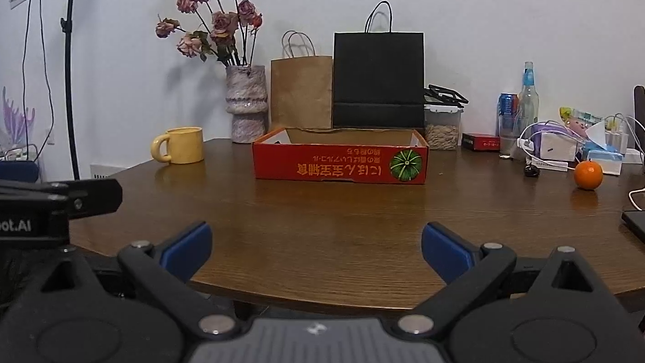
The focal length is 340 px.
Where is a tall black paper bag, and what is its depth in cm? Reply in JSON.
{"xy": [376, 69], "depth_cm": 90.3}
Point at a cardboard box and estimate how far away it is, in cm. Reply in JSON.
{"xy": [374, 156], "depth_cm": 60.1}
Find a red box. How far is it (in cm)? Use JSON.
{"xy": [477, 141], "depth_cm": 87.0}
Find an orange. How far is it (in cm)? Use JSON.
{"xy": [589, 172], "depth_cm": 49.4}
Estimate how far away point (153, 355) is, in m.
0.043
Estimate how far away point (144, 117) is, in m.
1.248
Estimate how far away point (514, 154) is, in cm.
76.7
